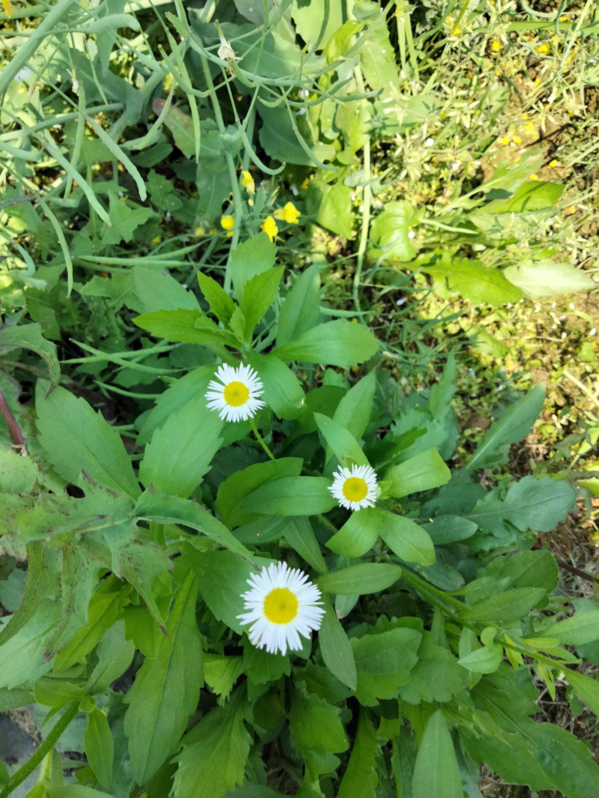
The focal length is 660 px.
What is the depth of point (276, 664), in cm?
17.4
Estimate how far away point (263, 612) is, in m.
0.158
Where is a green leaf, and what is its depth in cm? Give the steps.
Location: (166, 688)
Edge pixels: (138, 782), (194, 578)
Size in pixels = √((194 − 138)² + (782 − 578)²) = 212 px
Physical size ≈ 5.2 cm
Distance = focal length × physical size / size in pixels = 660 × 5.2 / 212 = 16.2 cm
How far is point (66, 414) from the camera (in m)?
0.167
